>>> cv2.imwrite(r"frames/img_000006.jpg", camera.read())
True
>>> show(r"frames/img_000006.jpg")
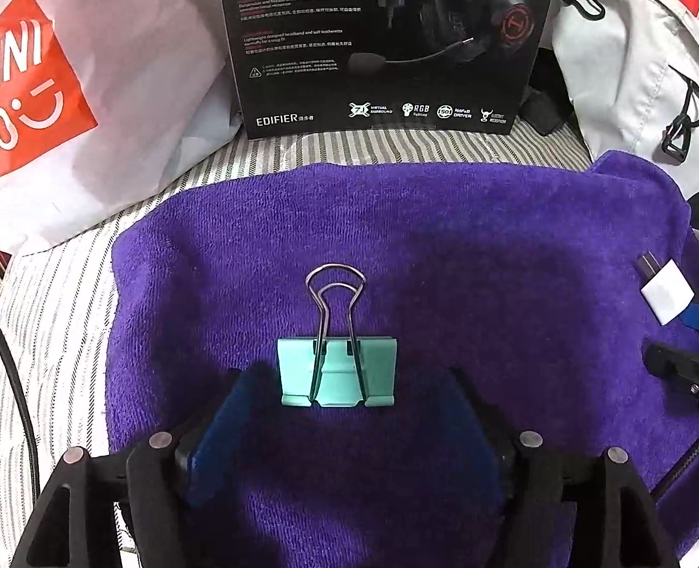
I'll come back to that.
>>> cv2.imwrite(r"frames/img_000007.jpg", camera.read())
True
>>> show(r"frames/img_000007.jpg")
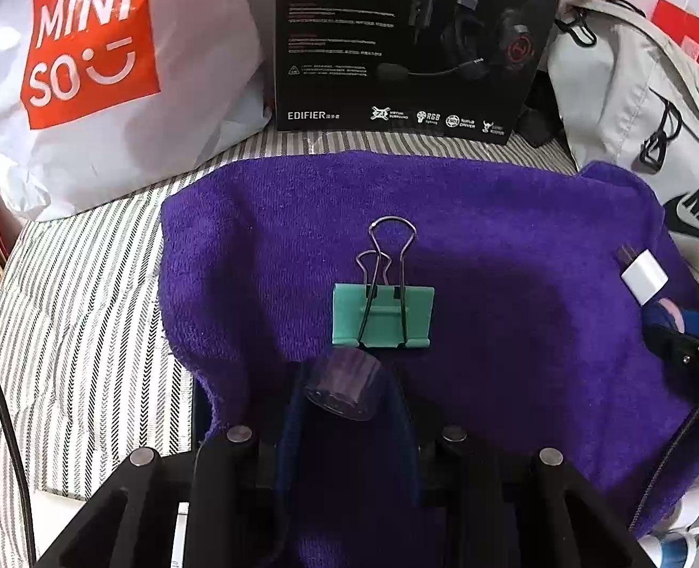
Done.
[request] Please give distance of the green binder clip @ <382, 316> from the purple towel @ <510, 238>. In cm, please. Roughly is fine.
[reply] 11
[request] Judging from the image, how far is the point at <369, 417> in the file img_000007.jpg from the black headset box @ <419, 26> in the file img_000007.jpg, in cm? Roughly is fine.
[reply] 24
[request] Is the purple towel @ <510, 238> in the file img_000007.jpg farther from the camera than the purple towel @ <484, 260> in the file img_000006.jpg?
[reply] Yes.
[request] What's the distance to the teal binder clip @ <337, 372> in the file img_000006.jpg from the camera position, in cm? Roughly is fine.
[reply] 11
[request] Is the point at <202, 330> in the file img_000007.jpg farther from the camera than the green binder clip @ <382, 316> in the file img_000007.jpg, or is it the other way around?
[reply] green binder clip @ <382, 316> in the file img_000007.jpg
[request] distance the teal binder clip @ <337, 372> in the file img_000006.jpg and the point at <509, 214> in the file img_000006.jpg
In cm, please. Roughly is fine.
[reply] 12
